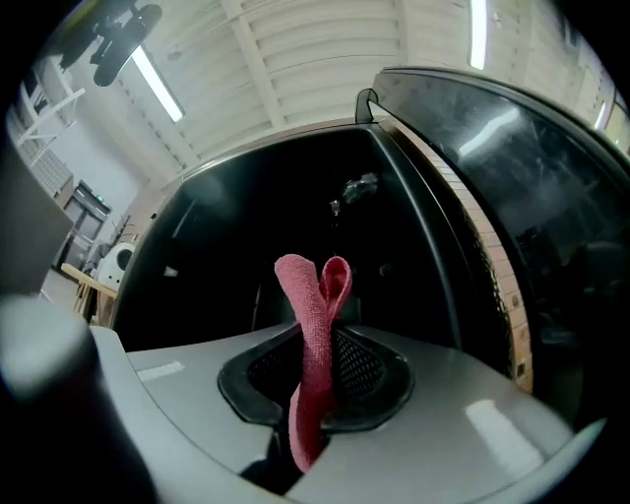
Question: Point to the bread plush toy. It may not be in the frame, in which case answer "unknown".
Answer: unknown

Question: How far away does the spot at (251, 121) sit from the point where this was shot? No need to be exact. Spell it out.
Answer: one hundred forty-seven centimetres

